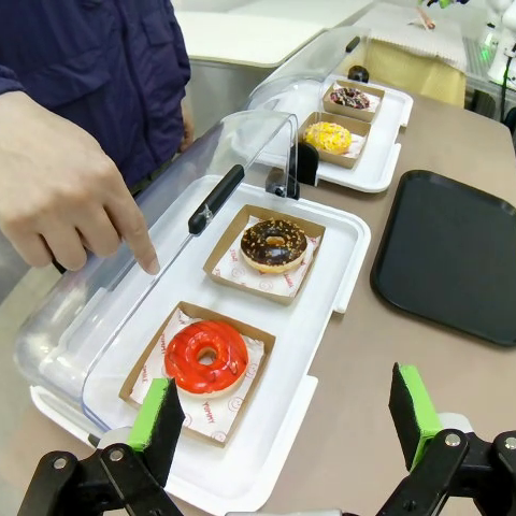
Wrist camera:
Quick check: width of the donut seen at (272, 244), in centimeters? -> 9.1 cm.
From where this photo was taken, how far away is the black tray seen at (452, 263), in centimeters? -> 56.0 cm.
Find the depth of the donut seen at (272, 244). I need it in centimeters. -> 54.1 cm.
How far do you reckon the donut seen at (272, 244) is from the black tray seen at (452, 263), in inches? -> 11.3 in.
